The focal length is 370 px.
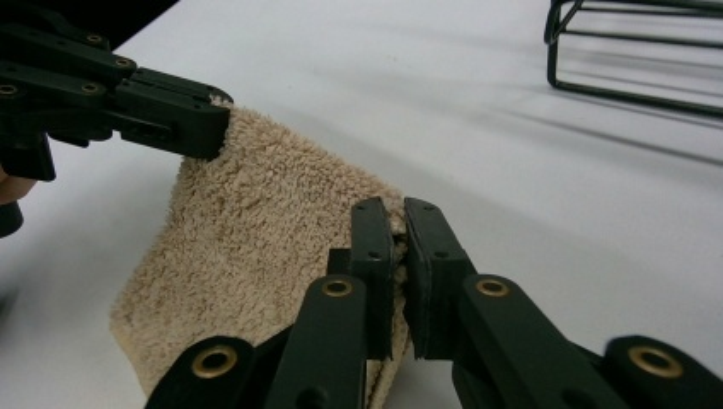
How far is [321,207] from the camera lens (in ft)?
0.44

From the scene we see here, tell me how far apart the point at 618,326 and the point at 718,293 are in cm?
3.3

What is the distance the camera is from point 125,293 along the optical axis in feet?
0.60

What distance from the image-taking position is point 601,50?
199mm

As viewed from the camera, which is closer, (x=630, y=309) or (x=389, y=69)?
(x=630, y=309)

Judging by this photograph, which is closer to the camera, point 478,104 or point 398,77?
point 478,104

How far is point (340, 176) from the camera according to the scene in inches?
5.05

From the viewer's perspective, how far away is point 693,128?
0.16 metres

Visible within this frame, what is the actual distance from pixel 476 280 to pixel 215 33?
404 millimetres

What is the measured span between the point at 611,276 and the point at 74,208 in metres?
0.34

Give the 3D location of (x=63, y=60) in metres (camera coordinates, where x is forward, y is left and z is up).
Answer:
(0.143, 0.115, 0.056)

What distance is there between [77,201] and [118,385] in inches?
6.72

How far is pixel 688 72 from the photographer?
17.4 cm

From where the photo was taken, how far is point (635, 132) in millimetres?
165

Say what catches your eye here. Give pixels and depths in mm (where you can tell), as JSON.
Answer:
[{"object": "wire rack", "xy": [636, 51]}, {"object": "towel", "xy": [248, 247], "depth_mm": 159}]

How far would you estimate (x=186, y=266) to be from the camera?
173 mm

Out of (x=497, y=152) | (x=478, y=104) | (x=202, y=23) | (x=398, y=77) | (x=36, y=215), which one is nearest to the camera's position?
(x=497, y=152)

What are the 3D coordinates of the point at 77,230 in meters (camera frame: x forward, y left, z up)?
(0.260, 0.200, -0.019)
